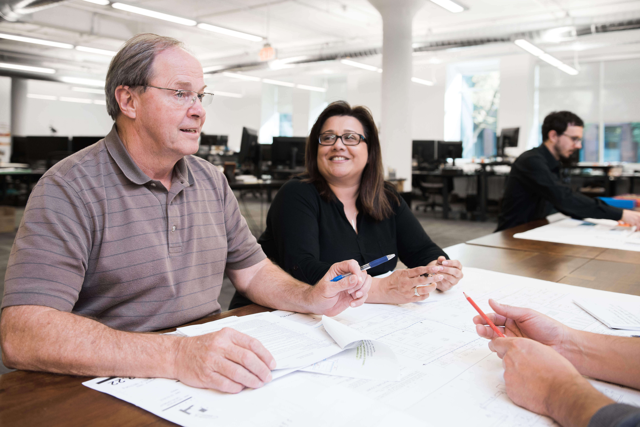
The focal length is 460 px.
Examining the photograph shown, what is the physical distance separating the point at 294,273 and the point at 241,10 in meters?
8.89

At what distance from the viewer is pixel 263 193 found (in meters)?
12.0

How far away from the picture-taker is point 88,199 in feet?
3.41

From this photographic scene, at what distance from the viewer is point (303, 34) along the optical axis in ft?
36.3

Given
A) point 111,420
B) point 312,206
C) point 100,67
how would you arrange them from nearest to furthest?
point 111,420
point 312,206
point 100,67

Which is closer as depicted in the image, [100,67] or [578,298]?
[578,298]

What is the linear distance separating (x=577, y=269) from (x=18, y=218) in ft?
28.3

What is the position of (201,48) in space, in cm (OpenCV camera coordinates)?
(-327, -456, 1269)

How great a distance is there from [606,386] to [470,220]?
26.0 ft

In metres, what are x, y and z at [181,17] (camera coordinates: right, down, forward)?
(-2.33, -3.29, 7.75)

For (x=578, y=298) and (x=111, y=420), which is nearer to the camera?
(x=111, y=420)

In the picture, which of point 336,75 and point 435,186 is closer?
point 435,186

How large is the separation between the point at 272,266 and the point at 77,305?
0.53 metres

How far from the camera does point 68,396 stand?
730 mm

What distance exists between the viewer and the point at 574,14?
30.1 feet

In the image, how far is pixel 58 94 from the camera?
15844mm

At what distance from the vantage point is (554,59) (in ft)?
30.5

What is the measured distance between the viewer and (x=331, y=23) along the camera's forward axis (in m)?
10.2

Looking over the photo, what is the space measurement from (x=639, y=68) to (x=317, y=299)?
12.8 metres

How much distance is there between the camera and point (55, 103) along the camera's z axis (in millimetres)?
15812

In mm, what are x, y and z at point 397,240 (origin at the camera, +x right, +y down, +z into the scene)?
(327, 116, 1942)

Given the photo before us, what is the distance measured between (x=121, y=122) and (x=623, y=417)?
121 centimetres

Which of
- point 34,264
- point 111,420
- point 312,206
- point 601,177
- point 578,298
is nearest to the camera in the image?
point 111,420
